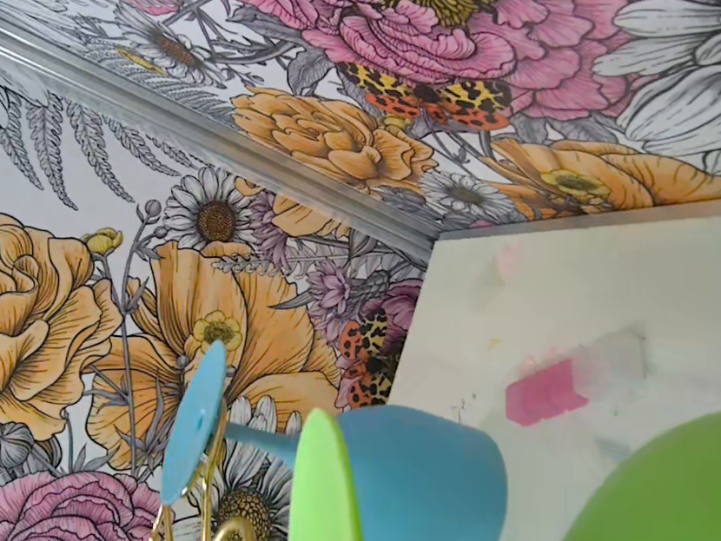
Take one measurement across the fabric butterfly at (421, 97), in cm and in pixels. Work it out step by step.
Actual span ≈ 14.1 cm
Edges: (360, 90), (507, 108)
Apparent span = √((507 − 360)² + (108 − 90)²) = 148 px
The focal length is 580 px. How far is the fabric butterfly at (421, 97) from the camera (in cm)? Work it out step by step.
Distance = focal length × actual span ÷ apparent span = 580 × 14.1 ÷ 148 = 55.3 cm
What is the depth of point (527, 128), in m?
0.514
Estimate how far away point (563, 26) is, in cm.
37.4
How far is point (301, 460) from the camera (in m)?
0.136
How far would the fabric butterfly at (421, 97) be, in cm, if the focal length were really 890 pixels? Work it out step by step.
Distance = focal length × actual span ÷ apparent span = 890 × 14.1 ÷ 148 = 84.8 cm
